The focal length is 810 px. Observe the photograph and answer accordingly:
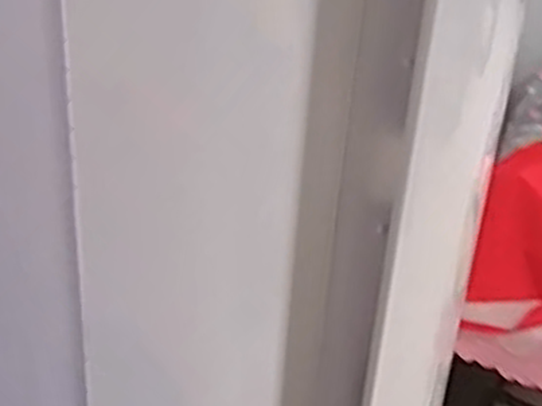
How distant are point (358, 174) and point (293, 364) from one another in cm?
7.2

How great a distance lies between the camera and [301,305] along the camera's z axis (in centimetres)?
26.0

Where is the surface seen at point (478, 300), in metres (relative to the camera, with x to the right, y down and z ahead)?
(0.395, 0.187, 1.665)

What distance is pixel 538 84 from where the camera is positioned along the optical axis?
7.842 ft

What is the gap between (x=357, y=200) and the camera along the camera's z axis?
9.56 inches

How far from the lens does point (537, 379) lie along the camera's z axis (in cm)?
153.7

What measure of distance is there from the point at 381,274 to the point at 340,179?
0.109 ft

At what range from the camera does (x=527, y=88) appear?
7.784 ft

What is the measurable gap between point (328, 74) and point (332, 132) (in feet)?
0.059

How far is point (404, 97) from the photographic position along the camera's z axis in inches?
8.88

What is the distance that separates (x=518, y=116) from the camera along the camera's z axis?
230.2cm

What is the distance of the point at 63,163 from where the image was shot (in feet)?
0.640

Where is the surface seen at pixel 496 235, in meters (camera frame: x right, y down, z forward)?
(0.428, 0.060, 1.650)

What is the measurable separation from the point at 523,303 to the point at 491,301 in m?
0.076

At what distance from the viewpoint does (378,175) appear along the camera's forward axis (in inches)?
9.42

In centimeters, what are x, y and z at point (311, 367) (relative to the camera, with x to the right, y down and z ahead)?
(1.2, 5.3, 27.2)
